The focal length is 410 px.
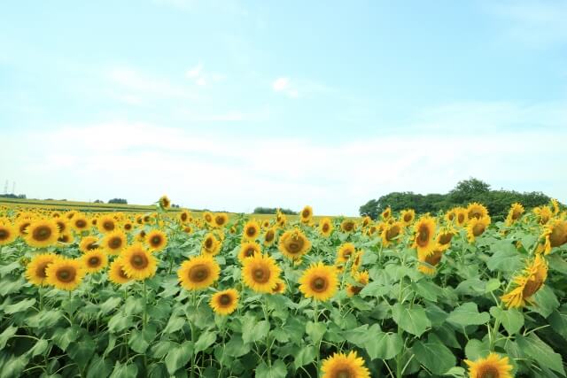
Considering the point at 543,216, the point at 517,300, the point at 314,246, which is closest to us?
the point at 517,300

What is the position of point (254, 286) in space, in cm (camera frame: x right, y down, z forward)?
(-26, 87, 366)

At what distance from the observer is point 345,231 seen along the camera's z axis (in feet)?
28.1

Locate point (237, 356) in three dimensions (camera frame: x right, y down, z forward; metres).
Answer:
(-0.41, 1.50, 3.67)

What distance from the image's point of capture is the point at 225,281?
566 centimetres

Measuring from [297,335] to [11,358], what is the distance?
136 inches

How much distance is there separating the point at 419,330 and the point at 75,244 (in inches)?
288

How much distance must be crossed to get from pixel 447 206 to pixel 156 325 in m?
53.2

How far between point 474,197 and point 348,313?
53.3 m

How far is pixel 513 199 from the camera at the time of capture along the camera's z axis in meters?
45.1

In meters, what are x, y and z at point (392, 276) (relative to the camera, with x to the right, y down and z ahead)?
(0.90, 0.73, 3.40)

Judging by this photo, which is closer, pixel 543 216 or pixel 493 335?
pixel 493 335

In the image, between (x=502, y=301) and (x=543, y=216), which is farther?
(x=543, y=216)

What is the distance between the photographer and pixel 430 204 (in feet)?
209

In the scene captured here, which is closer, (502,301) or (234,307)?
(502,301)

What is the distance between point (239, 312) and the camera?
4082mm

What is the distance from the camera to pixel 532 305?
120 inches

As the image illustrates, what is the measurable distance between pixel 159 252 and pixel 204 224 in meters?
4.42

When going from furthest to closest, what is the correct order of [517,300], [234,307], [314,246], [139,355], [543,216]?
[314,246] → [543,216] → [139,355] → [234,307] → [517,300]

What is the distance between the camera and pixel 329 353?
4207mm

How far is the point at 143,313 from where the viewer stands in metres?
4.57

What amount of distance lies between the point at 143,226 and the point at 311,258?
15.0ft

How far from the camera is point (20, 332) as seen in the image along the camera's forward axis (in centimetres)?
532
